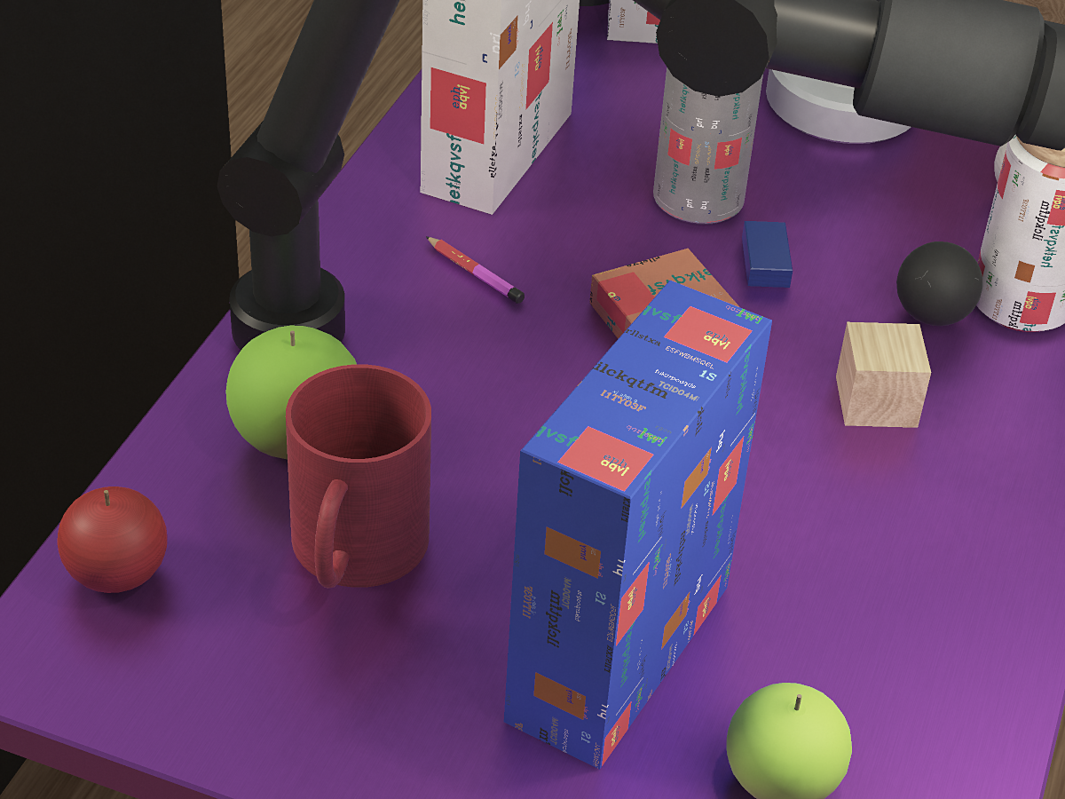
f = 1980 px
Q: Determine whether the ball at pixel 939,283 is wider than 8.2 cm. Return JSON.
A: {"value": false}
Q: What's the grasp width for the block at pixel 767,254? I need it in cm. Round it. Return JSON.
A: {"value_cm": 3}
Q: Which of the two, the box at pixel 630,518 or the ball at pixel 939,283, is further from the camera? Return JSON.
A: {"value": "ball"}
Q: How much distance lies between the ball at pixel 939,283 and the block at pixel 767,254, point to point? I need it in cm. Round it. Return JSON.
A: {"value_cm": 13}
